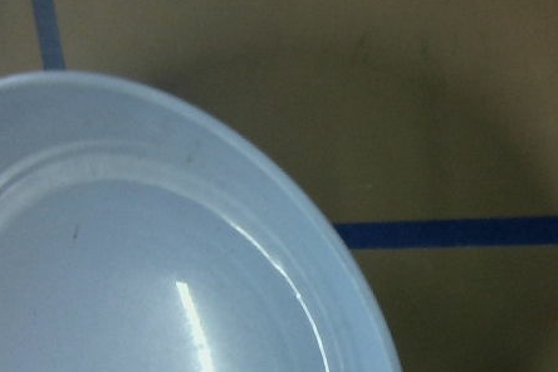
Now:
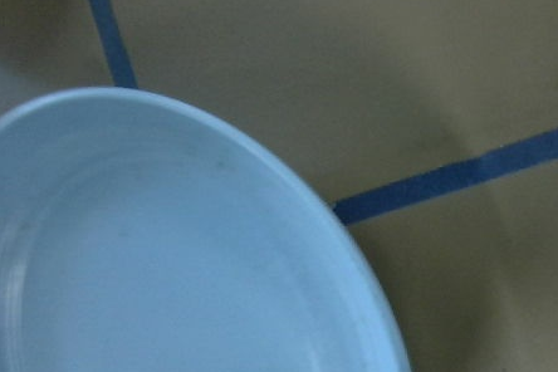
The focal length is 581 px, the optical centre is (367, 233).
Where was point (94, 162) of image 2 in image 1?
out of view
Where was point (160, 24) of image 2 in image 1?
out of view
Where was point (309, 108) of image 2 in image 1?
out of view
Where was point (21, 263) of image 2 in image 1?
out of view
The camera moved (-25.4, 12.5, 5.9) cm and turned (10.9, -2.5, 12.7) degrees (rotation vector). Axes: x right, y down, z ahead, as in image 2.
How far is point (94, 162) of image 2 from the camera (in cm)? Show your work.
In image 1: out of view, so can't triangulate
Depth ≈ 22.0 cm
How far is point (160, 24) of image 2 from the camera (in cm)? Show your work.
In image 1: out of view, so can't triangulate
Depth ≈ 23.8 cm
